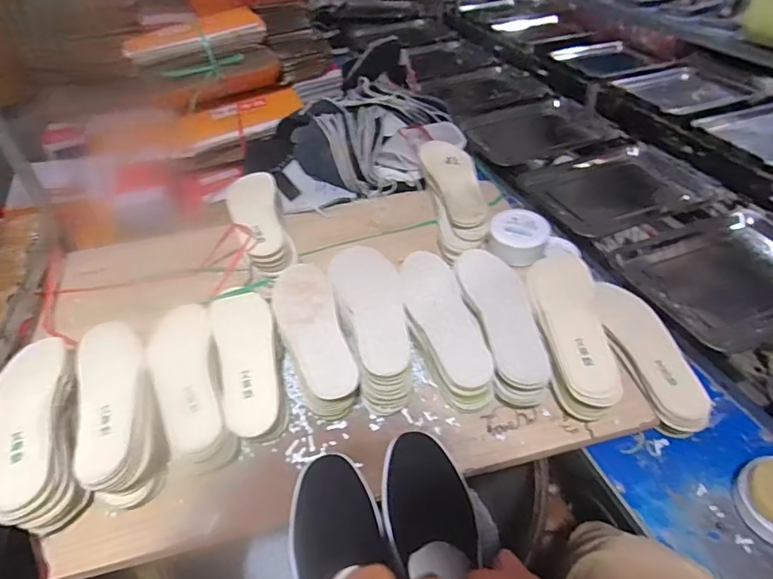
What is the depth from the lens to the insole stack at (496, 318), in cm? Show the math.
Opposite edges: (478, 248), (533, 406)
Real span across the view ≈ 24.6 cm
Apparent span = √((533 − 478)² + (406 − 248)²) = 167 px
Focal length ≈ 490 px
Distance = focal length × real span / apparent span = 490 × 24.6 / 167 = 72.2 cm
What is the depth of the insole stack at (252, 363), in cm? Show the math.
Opposite edges: (238, 287), (259, 439)
Real span across the view ≈ 21.6 cm
Apparent span = √((259 − 238)² + (439 − 287)²) = 153 px
Distance = focal length × real span / apparent span = 490 × 21.6 / 153 = 69.2 cm
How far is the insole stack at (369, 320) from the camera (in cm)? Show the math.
Opposite edges: (355, 246), (400, 409)
Real span across the view ≈ 24.5 cm
Apparent span = √((400 − 355)² + (409 − 246)²) = 169 px
Distance = focal length × real span / apparent span = 490 × 24.5 / 169 = 71.0 cm
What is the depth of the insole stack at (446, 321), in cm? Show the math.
Opposite edges: (411, 253), (483, 407)
Real span across the view ≈ 25.2 cm
Apparent span = √((483 − 411)² + (407 − 253)²) = 170 px
Distance = focal length × real span / apparent span = 490 × 25.2 / 170 = 72.6 cm
